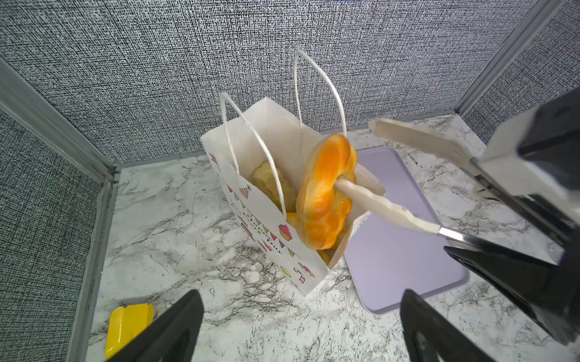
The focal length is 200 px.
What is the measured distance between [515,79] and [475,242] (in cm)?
80.4

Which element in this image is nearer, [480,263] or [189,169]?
[480,263]

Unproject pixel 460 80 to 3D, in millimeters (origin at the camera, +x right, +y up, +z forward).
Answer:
(553, 335, 689)

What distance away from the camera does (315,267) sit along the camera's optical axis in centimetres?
22.5

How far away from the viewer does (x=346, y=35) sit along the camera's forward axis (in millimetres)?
475

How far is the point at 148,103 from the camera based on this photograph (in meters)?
0.465

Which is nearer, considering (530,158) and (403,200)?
(530,158)

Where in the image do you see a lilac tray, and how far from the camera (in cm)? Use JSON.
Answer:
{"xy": [408, 250], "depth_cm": 47.2}

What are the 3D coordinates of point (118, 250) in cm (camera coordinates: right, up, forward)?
(-38.6, -13.0, 43.1)

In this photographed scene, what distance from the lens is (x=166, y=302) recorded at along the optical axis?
1.281 feet

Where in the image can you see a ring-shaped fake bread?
(326, 194)

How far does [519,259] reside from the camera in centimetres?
13.5

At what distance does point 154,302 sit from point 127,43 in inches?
17.98

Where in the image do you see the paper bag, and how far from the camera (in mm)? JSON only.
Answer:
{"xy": [266, 225], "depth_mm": 260}

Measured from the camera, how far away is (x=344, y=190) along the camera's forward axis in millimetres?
176

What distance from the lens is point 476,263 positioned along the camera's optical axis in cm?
15.5

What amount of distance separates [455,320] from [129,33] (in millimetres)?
809

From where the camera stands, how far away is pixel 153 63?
40.6 centimetres

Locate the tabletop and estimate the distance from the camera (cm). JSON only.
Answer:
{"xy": [175, 219], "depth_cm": 47.3}

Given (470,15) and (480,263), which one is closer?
(480,263)

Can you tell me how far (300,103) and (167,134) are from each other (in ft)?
1.222
